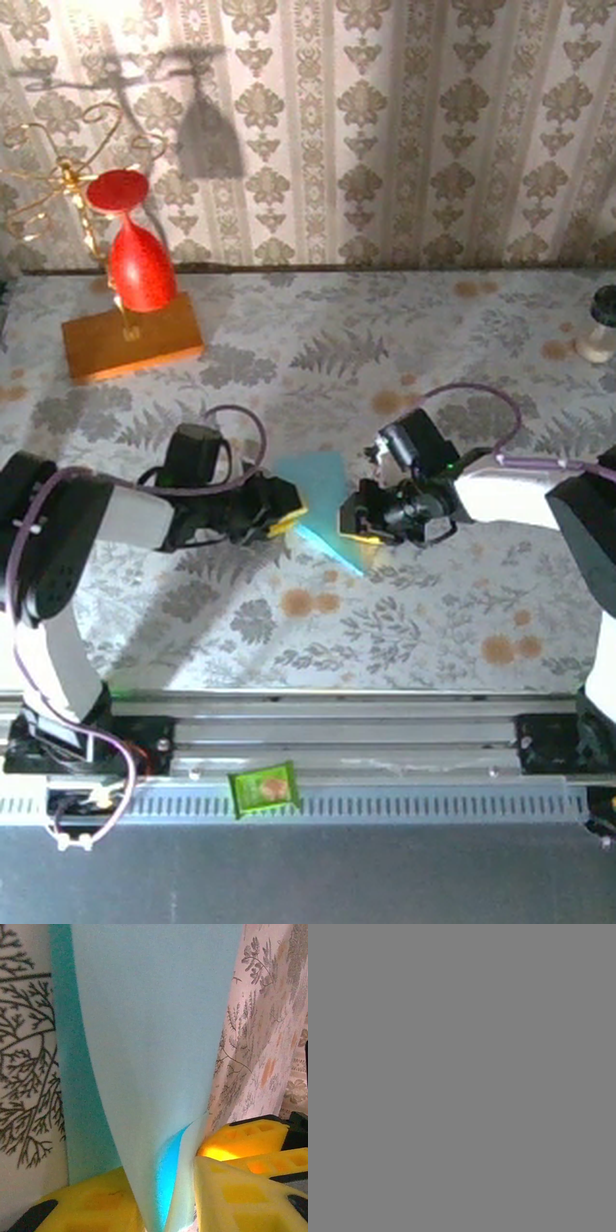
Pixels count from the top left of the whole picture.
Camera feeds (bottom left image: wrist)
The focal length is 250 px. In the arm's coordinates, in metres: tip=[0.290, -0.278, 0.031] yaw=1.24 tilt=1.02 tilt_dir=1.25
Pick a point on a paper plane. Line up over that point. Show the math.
Paper plane: at (152, 1020)
Where the gripper would land: (148, 1158)
Error right in the image ≈ 0.008 m
Error up in the image ≈ 0.054 m
Image right, in the arm's axes = (cos(yaw), sin(yaw)) = (cos(1.24), sin(1.24)) = (0.325, 0.946)
Image up, in the arm's axes = (-sin(yaw), cos(yaw)) = (-0.946, 0.325)
Move = error right * image right + error up * image up = 0.008 * (0.325, 0.946) + 0.054 * (-0.946, 0.325) = (-0.048, 0.025) m
Target = tip + move = (0.290, -0.278) + (-0.048, 0.025) = (0.242, -0.253) m
Distance to move = sqrt((-0.048)^2 + 0.025^2) = 0.054 m
Lined up before moving (within 0.02 m)? 0.054 >= 0.02, so no
